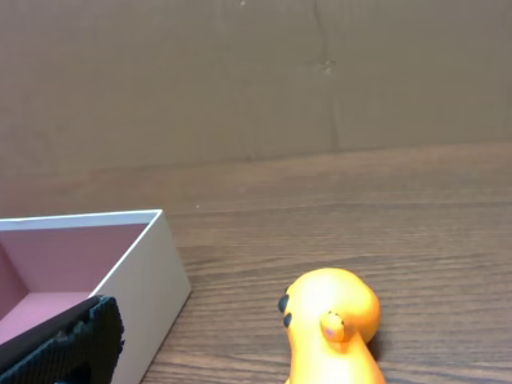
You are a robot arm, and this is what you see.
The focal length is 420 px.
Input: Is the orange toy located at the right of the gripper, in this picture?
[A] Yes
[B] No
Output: [A] Yes
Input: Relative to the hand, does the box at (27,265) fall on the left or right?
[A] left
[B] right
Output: [A] left
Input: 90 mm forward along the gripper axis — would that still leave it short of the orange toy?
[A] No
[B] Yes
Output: [B] Yes
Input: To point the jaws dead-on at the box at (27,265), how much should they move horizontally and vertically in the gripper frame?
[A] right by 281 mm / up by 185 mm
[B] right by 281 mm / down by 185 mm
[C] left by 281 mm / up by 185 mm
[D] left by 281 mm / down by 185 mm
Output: [D] left by 281 mm / down by 185 mm
